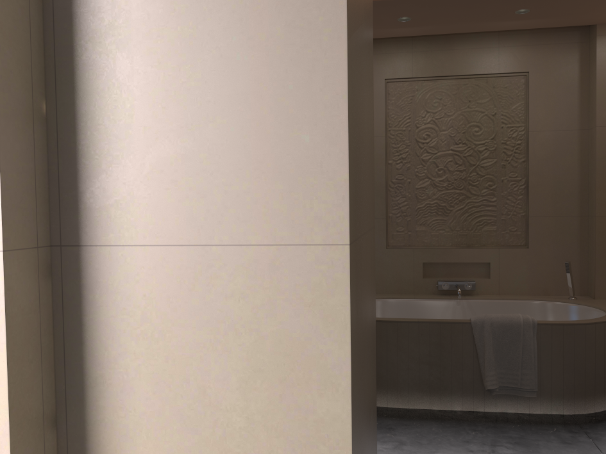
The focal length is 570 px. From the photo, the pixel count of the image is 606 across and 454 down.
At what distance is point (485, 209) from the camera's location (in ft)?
14.3

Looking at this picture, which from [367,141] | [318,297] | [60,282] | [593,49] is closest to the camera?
[318,297]

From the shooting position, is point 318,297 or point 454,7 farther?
point 454,7

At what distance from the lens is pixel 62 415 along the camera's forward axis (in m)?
0.92

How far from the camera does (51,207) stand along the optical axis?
2.99ft

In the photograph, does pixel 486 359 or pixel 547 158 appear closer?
pixel 486 359

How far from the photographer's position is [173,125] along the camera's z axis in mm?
872

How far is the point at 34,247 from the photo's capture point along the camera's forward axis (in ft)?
2.86

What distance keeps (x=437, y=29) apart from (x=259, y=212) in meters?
3.68

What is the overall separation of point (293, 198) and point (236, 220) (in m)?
0.09

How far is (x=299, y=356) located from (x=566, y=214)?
12.9 feet

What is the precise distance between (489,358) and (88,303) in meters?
2.79

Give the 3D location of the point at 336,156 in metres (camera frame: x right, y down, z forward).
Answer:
(0.05, -0.10, 0.83)

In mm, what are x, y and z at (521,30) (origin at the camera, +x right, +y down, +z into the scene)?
(1632, -1469, 4238)

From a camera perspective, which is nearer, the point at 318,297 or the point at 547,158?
the point at 318,297

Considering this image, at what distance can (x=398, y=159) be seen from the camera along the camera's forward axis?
4.45 metres

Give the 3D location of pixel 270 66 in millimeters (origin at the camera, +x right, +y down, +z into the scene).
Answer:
(-47, -237, 843)

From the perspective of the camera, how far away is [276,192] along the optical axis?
848 millimetres

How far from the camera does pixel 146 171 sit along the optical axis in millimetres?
883

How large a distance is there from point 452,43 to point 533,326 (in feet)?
7.39

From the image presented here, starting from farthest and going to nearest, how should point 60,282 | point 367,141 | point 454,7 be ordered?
point 454,7, point 367,141, point 60,282

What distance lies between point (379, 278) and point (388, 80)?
1.56 metres

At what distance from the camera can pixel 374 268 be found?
5.11 ft
